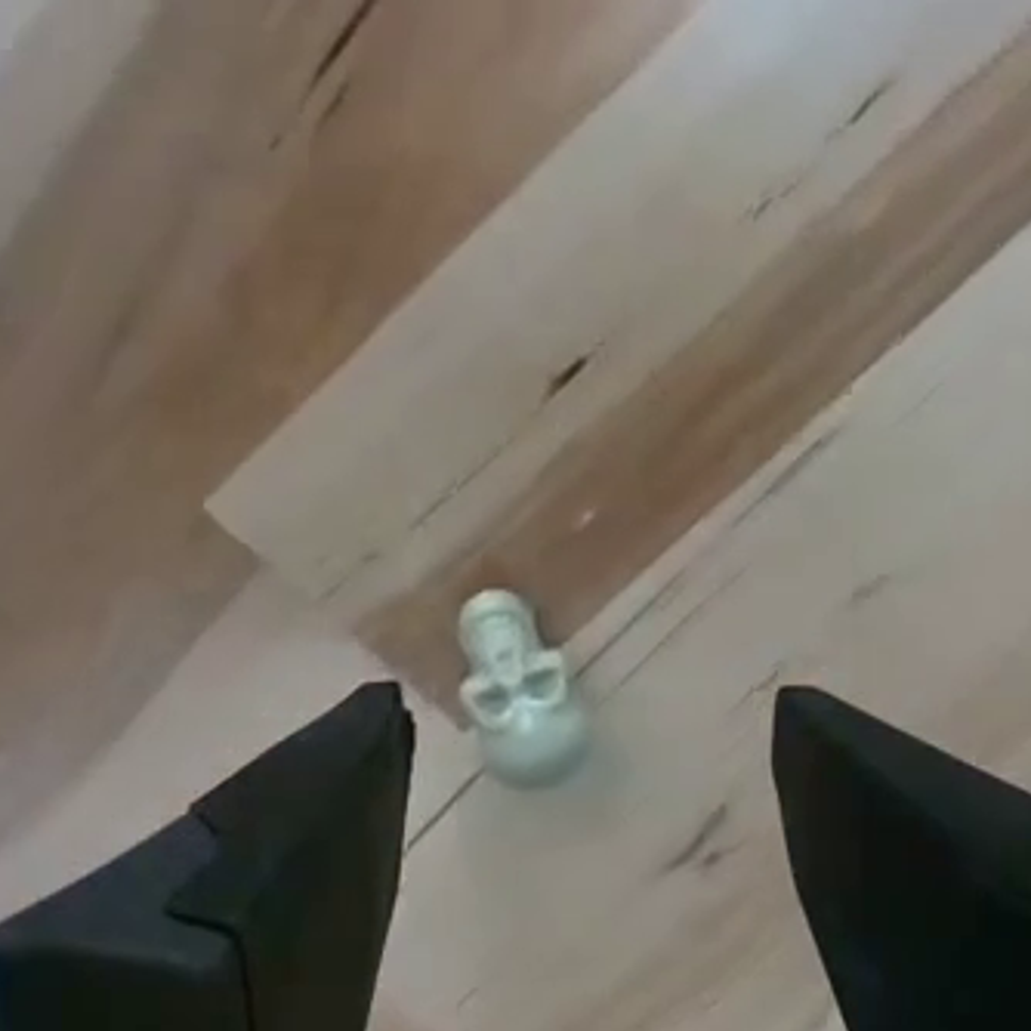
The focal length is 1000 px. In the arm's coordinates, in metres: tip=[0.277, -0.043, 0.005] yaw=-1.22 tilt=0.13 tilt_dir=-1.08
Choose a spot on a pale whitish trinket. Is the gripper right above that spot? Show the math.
Pale whitish trinket: pixel (517, 692)
Where the gripper would land: (576, 671)
Offset right in the image ≈ -0.008 m
Offset up in the image ≈ -0.001 m
Image right, in the arm's axes = (cos(yaw), sin(yaw)) = (cos(-1.22), sin(-1.22)) = (0.344, -0.939)
Image up, in the arm's axes = (-sin(yaw), cos(yaw)) = (0.939, 0.344)
Move = offset right * image right + offset up * image up = -0.008 * (0.344, -0.939) + (-0.001) * (0.939, 0.344) = (-0.004, 0.007) m
Goal = tip + move = (0.277, -0.043) + (-0.004, 0.007) = (0.273, -0.036) m
Length of the move = sqrt((-0.004)^2 + 0.007^2) = 0.008 m
Lined up (within 0.02 m)? 0.008 < 0.02, so yes
